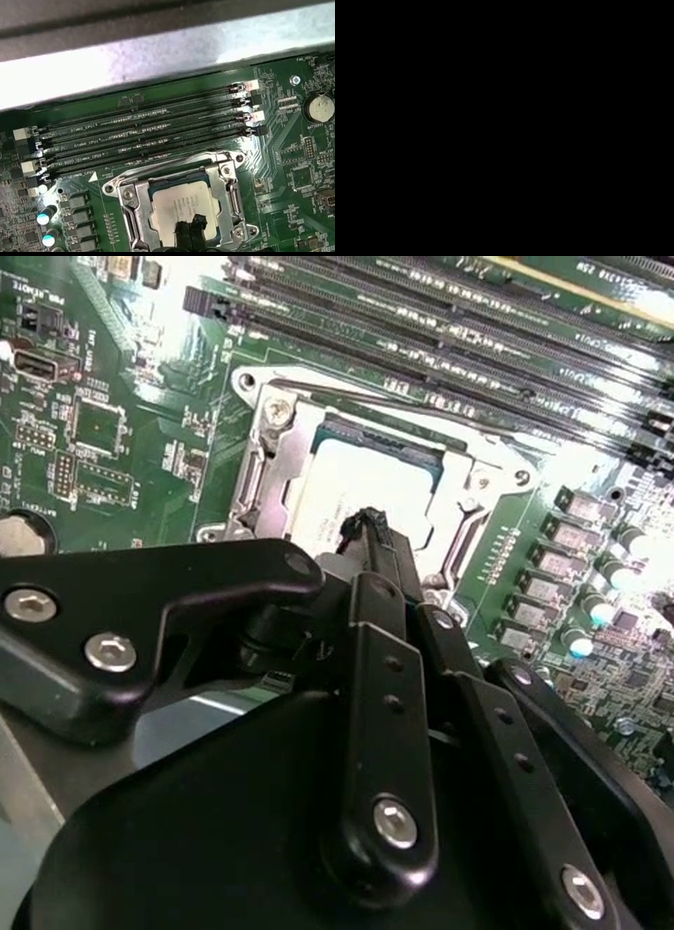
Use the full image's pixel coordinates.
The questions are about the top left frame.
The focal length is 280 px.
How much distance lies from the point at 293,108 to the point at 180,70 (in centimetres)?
18.5

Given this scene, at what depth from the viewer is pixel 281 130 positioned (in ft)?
0.668

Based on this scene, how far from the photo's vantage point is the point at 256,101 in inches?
7.23

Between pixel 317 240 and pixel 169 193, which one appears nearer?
pixel 169 193

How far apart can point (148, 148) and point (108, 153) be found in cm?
2.7

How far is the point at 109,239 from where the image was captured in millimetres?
196

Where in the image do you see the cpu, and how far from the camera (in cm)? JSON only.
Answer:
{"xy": [176, 207], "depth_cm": 19.2}

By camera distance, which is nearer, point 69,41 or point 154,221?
point 69,41

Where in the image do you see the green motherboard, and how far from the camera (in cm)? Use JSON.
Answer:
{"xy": [299, 184], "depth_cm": 20.8}

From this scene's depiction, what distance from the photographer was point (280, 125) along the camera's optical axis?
20.3 cm

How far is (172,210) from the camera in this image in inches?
7.57

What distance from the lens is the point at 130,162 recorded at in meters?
0.193

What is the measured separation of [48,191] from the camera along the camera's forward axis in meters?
0.190

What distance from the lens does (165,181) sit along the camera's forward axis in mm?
192

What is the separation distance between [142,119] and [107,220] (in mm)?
75

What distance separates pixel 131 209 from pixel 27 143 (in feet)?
0.262

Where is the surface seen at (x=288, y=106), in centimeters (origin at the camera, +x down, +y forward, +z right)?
(-1.5, 20.3, 8.9)

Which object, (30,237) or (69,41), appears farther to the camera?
(30,237)

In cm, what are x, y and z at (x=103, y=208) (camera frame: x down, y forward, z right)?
(5.7, 19.4, -4.4)
